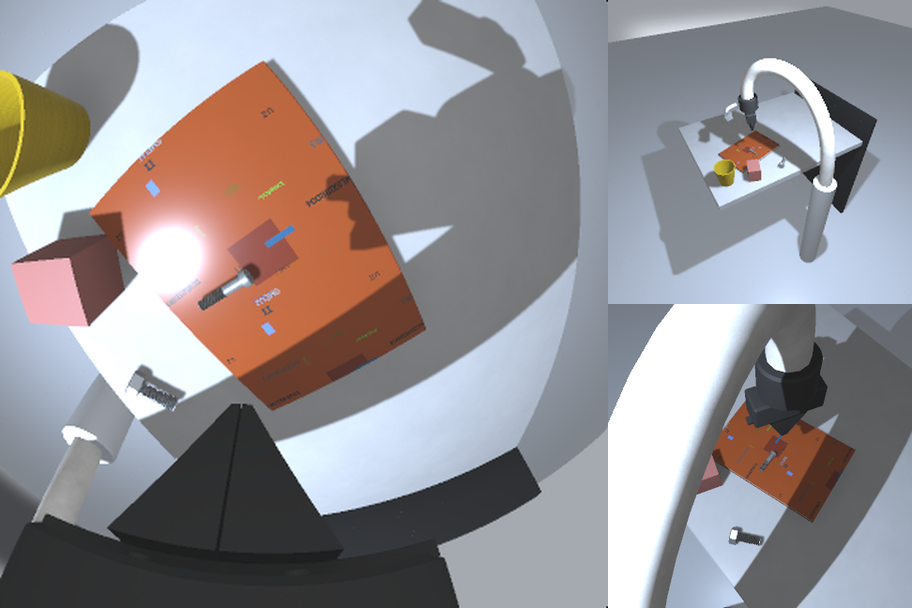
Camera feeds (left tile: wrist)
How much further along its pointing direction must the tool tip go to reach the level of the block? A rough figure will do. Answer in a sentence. Along the gripper's pointing direction, the block lies ahead of the fingertips by 62 mm.
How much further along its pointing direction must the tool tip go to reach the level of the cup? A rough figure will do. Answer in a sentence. Along the gripper's pointing direction, the cup lies ahead of the fingertips by 50 mm.
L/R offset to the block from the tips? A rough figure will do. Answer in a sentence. The lateral offset of the block from the gripper fingertips is 117 mm left.
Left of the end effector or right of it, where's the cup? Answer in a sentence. With the gripper as reference, the cup sits to the left.
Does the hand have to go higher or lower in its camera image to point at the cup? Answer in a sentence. For pointing at the cup, the required shift in the wrist image is up.
